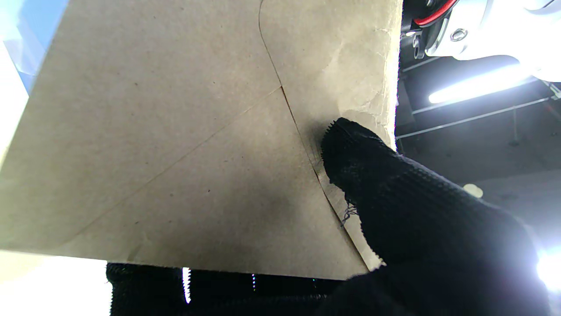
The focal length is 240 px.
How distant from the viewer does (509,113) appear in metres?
2.605

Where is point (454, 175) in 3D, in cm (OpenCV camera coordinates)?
(204.8, 20.8, 274.1)

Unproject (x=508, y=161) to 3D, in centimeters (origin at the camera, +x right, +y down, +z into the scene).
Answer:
(239.2, 3.7, 243.8)

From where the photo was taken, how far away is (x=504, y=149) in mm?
2511

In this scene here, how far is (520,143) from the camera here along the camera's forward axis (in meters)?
2.433

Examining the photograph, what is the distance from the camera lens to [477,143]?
2.725 m

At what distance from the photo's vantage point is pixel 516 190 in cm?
227.2

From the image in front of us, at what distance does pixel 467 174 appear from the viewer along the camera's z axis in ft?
8.686

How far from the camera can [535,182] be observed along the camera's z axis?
2.188m

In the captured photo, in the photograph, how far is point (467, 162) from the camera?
8.908 ft

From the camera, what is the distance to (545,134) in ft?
7.541
